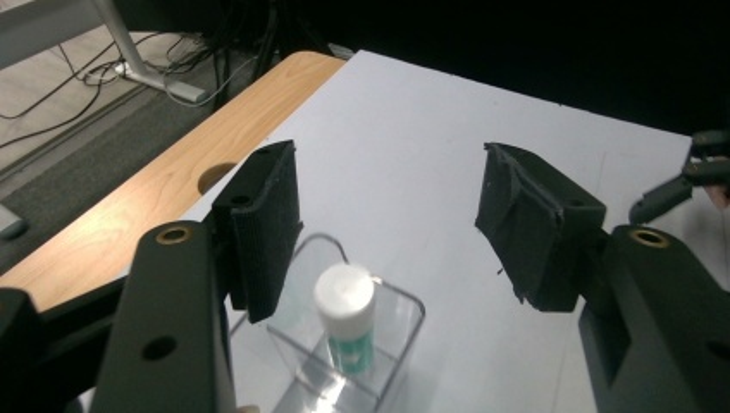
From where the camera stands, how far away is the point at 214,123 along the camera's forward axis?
1.373 ft

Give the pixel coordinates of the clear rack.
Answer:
[388, 322]

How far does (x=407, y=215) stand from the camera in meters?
0.308

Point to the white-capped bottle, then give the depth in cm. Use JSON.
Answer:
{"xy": [346, 319], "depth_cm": 15.3}

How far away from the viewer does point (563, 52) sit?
0.797 m

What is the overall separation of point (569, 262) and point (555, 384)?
18.2cm

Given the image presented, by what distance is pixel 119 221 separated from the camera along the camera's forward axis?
0.325 metres

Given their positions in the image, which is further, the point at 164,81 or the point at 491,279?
the point at 164,81

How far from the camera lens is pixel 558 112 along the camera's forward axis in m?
0.403

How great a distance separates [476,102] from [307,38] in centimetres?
90.5

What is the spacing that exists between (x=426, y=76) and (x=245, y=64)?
1.420 meters

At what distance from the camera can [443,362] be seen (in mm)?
232

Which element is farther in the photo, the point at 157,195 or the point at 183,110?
the point at 183,110

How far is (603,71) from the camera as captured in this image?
2.556 feet

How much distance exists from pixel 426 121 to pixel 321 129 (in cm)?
10.9

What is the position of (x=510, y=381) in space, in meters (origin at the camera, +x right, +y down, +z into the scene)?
(0.088, 0.106, 0.225)

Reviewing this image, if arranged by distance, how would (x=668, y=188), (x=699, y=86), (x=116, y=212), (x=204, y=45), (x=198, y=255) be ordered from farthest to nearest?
(x=204, y=45)
(x=699, y=86)
(x=116, y=212)
(x=668, y=188)
(x=198, y=255)

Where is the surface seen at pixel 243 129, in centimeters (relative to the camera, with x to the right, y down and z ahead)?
(-13.3, -8.4, 40.9)

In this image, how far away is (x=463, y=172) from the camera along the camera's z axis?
0.340 m
